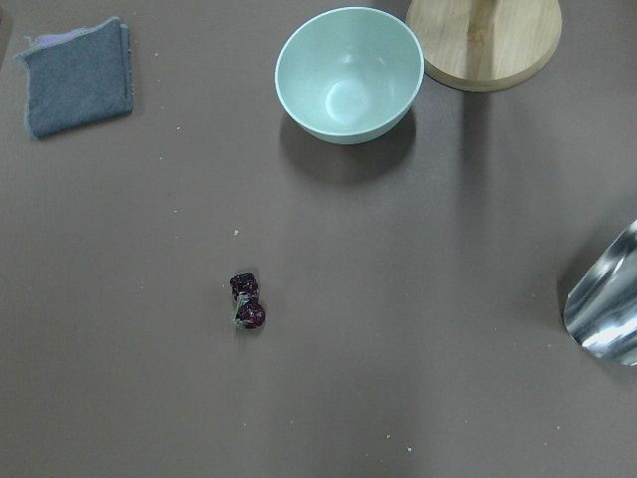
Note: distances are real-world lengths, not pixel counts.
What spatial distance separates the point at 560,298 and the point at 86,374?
1.422ft

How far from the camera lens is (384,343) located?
1.307ft

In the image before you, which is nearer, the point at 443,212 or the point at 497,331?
the point at 497,331

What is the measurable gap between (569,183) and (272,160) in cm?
27.7

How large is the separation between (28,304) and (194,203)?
198 millimetres

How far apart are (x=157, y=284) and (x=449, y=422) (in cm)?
29.3

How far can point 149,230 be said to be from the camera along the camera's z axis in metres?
0.465

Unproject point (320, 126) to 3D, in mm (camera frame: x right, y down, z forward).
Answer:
(1, -106, 442)

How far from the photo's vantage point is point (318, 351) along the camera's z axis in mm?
406

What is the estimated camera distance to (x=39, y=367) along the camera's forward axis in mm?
445

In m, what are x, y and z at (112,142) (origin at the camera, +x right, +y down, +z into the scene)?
(-0.225, -0.103, 0.501)

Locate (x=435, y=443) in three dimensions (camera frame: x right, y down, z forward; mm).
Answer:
(93, 166, 371)

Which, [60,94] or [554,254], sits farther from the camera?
[60,94]

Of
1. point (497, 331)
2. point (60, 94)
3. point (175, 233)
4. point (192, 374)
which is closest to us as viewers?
point (497, 331)

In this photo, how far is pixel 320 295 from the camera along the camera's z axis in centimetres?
41.9

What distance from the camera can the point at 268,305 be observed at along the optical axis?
1.393ft

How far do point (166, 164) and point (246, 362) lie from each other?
222 mm

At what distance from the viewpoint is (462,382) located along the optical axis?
1.246 ft

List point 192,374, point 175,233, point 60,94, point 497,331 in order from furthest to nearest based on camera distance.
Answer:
point 60,94, point 175,233, point 192,374, point 497,331

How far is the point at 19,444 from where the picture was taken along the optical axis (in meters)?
0.428

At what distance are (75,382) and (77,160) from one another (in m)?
0.234

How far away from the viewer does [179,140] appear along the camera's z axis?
48.7 cm

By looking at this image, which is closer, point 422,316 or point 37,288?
point 422,316
